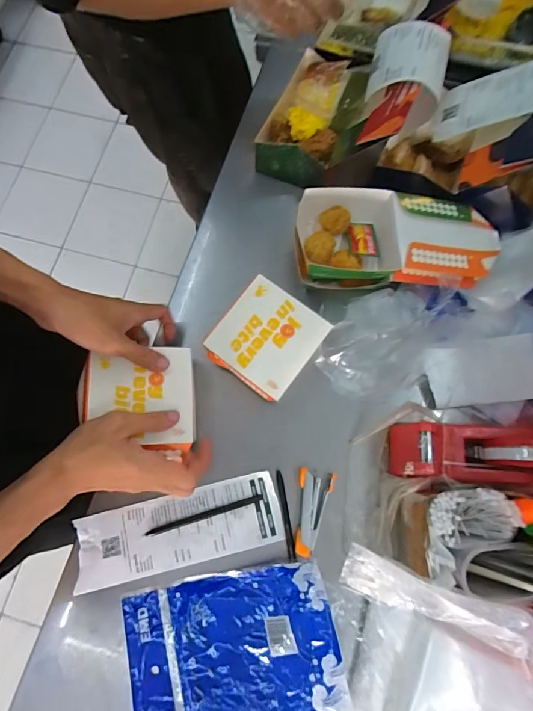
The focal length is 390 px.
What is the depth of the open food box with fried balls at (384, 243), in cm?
49.0
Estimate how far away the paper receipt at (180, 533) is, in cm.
44.6
